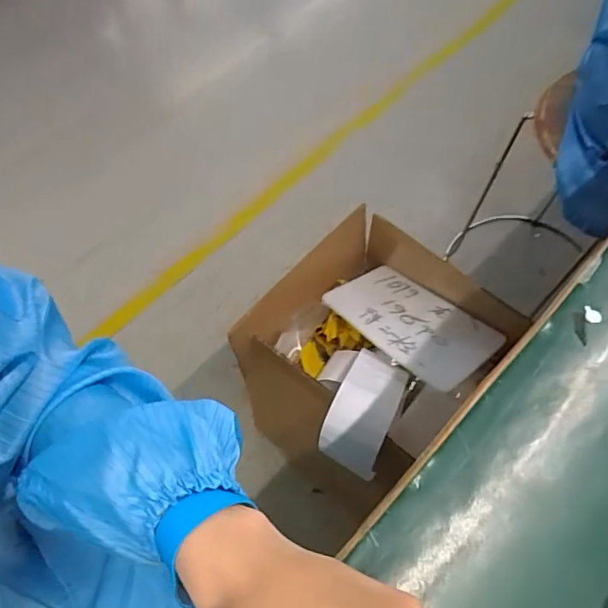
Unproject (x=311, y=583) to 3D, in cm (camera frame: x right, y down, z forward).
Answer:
(0.4, 12.0, 20.5)

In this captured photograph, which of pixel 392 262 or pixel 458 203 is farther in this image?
pixel 458 203

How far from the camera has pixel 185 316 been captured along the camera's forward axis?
3.630 feet

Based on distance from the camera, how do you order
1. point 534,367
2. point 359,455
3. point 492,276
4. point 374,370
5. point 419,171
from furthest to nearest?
point 419,171 > point 492,276 > point 374,370 > point 359,455 > point 534,367

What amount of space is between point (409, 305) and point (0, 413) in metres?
0.62

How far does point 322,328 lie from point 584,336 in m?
0.52

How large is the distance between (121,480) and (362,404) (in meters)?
0.43

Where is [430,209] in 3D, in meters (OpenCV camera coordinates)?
(0.324, -0.236, 1.340)

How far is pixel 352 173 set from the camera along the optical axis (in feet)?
4.39

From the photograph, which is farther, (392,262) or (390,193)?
(390,193)

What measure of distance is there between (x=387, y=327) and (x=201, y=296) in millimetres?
506

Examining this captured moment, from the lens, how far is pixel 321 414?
2.186 feet

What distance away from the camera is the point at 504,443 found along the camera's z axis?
28.2 cm

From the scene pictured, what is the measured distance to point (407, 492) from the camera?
262mm

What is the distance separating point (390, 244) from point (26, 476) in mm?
653

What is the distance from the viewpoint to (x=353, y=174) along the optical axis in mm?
1343

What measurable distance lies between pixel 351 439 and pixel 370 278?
0.30 m

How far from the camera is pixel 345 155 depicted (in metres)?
1.32

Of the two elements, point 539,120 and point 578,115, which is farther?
point 539,120

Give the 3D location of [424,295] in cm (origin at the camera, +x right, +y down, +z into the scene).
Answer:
(19.4, -1.0, 82.4)

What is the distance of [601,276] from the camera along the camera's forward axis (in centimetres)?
33.0

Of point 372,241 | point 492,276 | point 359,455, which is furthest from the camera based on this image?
point 492,276

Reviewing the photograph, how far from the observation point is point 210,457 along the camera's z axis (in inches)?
10.42
